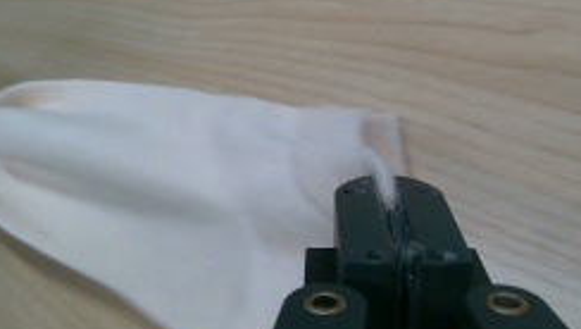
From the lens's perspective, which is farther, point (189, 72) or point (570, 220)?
point (189, 72)

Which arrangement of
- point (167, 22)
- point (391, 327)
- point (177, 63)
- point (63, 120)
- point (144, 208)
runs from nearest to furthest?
point (391, 327) → point (144, 208) → point (63, 120) → point (177, 63) → point (167, 22)

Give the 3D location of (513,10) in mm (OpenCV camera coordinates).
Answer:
(81, -56, 184)

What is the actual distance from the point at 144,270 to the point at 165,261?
1.2 centimetres

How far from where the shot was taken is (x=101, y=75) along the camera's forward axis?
27.8 cm

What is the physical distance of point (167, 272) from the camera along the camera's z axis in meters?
0.17

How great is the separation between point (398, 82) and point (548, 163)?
0.06 metres

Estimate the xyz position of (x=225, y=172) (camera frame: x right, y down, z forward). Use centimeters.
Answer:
(-2.1, 0.3, 17.4)

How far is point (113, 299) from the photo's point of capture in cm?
19.0

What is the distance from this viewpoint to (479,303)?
67 millimetres

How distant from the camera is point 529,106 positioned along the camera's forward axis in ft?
0.52

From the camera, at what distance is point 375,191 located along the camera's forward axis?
97 millimetres

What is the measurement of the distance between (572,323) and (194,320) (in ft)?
0.35

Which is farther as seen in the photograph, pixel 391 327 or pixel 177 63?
pixel 177 63

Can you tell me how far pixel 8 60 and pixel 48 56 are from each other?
37 mm

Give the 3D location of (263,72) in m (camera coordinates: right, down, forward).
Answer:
(-0.011, -0.039, 0.225)

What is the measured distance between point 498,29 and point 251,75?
102 mm

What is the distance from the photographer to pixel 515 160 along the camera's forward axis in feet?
0.50

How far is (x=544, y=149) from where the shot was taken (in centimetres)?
15.0

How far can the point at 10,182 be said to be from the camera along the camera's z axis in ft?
0.70

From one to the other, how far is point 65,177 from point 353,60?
11.7 cm

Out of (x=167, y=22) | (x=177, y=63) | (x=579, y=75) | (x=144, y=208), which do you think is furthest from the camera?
(x=167, y=22)
